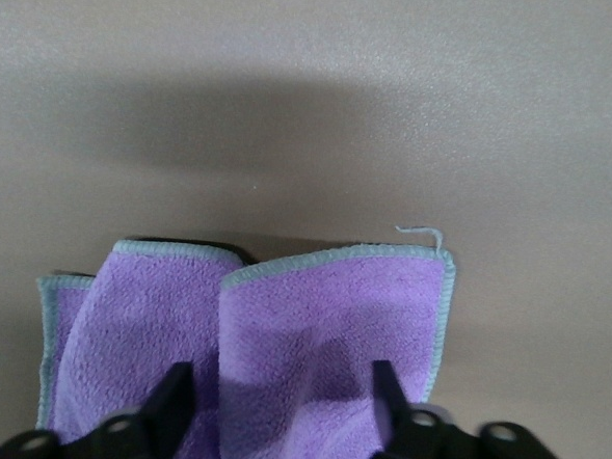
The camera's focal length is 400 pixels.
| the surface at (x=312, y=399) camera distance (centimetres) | 14.7 |
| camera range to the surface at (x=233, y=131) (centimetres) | 15.3 |
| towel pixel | (x=327, y=311) |
